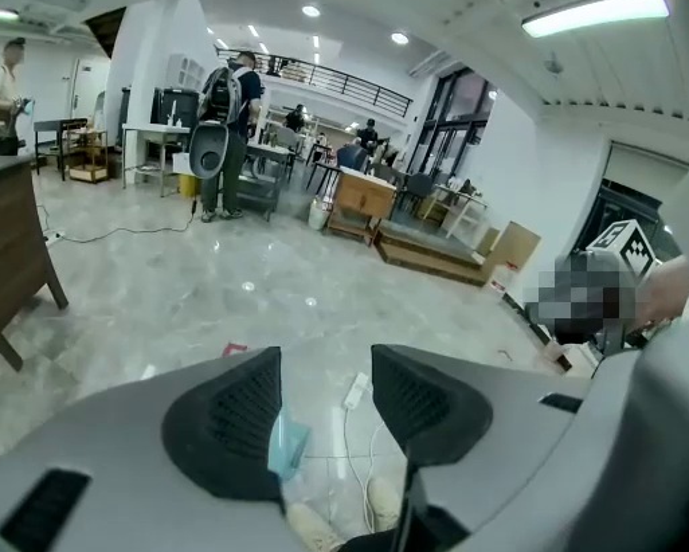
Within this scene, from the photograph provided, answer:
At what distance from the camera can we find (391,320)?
1.44m

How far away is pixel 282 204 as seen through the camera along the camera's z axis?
235.3 cm

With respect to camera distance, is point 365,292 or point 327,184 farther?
point 327,184

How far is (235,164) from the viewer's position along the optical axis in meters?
1.47

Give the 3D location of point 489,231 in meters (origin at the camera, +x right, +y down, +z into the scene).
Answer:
(2.355, -0.644, 2.900)

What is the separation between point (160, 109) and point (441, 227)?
16.769 feet

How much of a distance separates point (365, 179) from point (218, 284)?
1.71 meters

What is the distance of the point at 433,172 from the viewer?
198.85 inches

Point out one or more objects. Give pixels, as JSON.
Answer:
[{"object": "dustpan", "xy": [285, 443]}]

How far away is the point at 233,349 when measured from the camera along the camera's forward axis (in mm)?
838

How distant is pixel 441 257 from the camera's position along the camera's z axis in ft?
8.49

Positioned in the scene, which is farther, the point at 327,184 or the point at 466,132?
the point at 466,132

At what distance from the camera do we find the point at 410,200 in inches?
156.57

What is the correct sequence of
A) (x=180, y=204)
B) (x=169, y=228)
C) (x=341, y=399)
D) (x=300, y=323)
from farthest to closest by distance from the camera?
(x=180, y=204) → (x=169, y=228) → (x=300, y=323) → (x=341, y=399)

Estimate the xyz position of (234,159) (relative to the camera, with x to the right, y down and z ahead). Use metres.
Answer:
(-0.950, -1.002, 1.423)

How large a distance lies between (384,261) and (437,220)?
244.7 cm

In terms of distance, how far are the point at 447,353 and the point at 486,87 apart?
19.058 feet

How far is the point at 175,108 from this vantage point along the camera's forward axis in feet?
4.86
